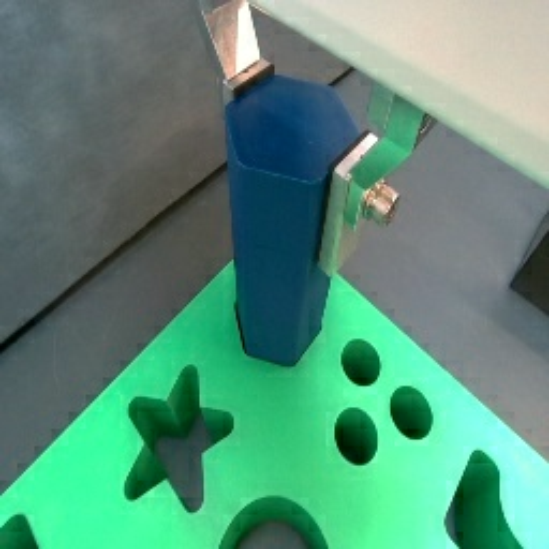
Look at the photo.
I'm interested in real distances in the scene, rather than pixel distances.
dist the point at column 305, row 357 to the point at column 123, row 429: 9.3 cm
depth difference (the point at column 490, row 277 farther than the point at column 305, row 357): 9.8 cm
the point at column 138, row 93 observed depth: 28.9 cm
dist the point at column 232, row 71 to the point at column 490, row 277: 25.2 cm
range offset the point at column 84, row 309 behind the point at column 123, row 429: 10.3 cm
